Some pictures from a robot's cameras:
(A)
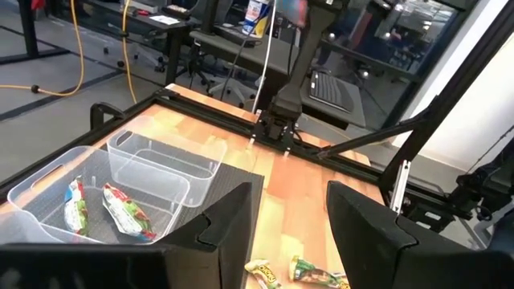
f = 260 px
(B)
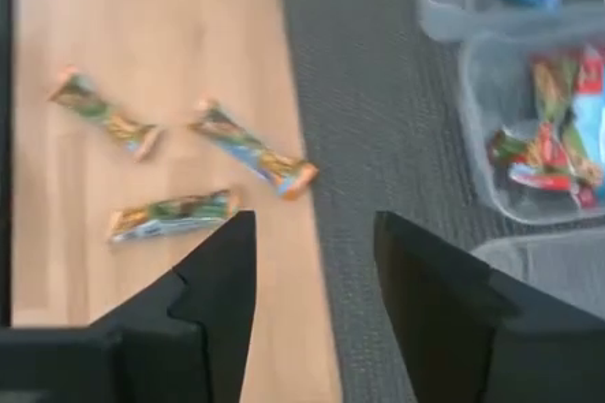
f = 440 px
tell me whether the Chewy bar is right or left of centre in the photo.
left
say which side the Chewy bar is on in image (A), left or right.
left
